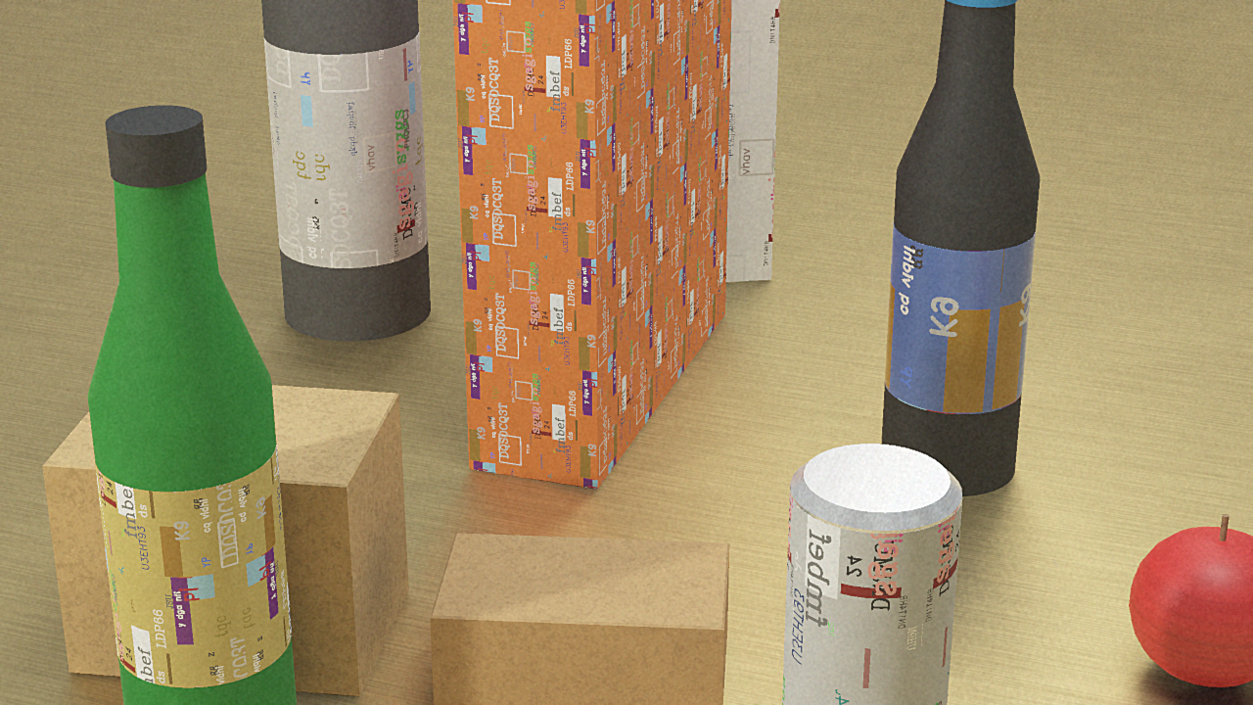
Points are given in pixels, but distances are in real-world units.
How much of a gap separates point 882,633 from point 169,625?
9.38 inches

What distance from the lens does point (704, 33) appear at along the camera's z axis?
992 mm

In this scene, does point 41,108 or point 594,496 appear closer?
point 594,496

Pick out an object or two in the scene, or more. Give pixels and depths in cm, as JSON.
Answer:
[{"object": "bottle", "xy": [185, 443], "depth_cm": 67.7}]

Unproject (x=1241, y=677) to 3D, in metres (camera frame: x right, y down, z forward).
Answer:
(0.223, 0.118, 0.766)

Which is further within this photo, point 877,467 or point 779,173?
point 779,173

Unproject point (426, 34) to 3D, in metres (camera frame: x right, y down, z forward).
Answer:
(-0.149, -0.237, 1.577)

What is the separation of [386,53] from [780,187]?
33.5cm

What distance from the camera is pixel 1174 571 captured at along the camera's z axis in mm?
767

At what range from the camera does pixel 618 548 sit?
80.0cm

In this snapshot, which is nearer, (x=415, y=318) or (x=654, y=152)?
(x=654, y=152)

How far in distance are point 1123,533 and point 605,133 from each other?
27.5 centimetres

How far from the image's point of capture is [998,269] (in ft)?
2.882

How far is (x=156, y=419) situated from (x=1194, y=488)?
47.5 cm

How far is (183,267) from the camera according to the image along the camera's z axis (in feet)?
2.193

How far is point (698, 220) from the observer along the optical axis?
102.5 centimetres

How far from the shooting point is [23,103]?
142.7cm

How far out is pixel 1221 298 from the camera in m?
1.121
